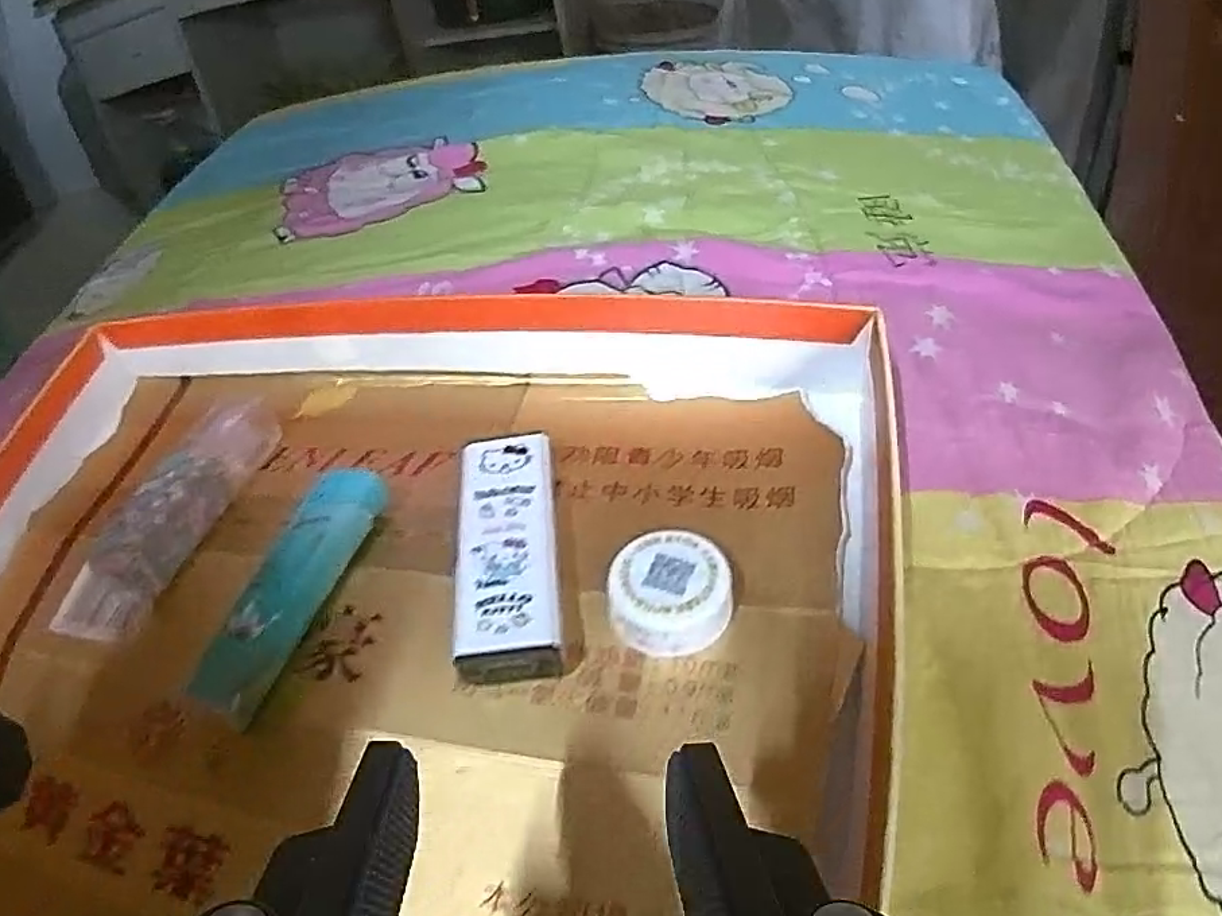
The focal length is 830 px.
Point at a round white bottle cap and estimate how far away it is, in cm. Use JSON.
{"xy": [671, 583], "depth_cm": 19.3}
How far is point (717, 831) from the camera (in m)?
0.096
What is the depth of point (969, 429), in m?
0.232
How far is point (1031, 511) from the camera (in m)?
0.210
